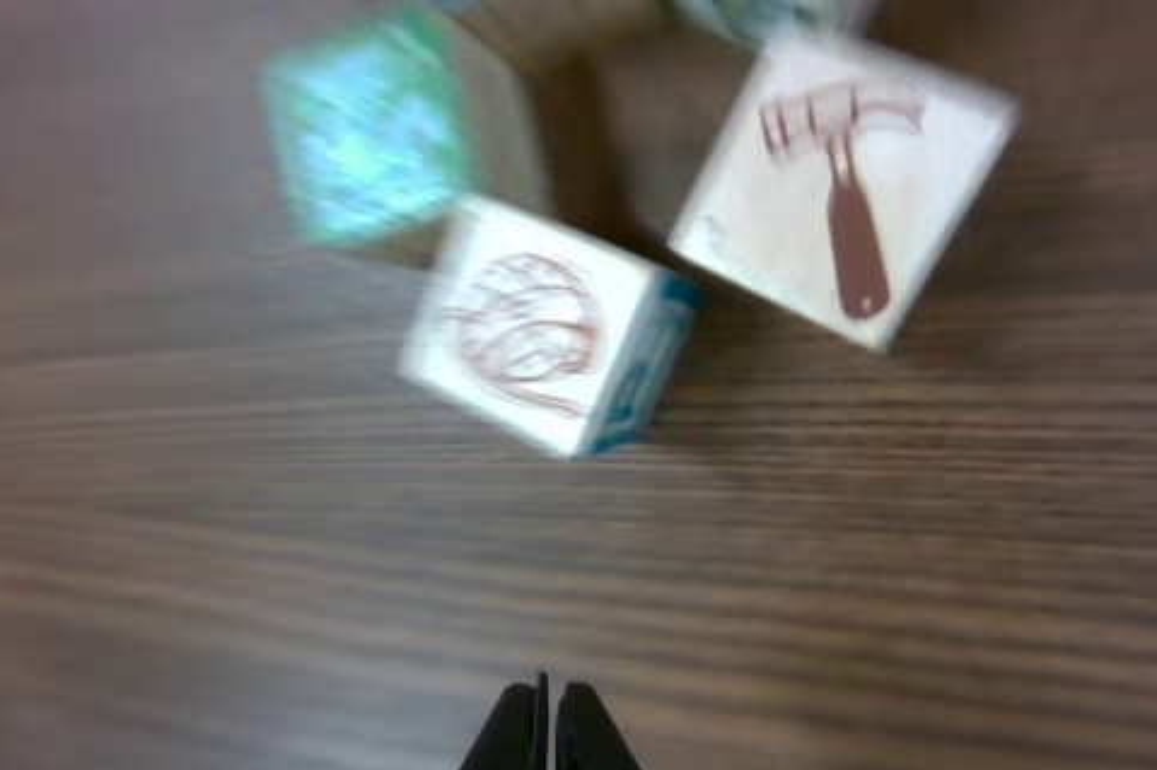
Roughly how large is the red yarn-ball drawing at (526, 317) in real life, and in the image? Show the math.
Real span ~ 1.9 cm
Opposite edges: (503, 398), (545, 257)
Span in pixels = sqrt((545 - 503)**2 + (398 - 257)**2) = 147 px
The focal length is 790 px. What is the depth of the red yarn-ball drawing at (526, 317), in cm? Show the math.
Depth = focal length * real span / span in pixels = 790 * 1.9 / 147 = 10.2 cm
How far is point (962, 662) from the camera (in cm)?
11.4
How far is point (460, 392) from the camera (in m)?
0.107
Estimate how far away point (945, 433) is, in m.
0.112
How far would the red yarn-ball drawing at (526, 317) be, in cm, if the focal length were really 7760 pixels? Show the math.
Depth = focal length * real span / span in pixels = 7760 * 1.9 / 147 = 100.3 cm
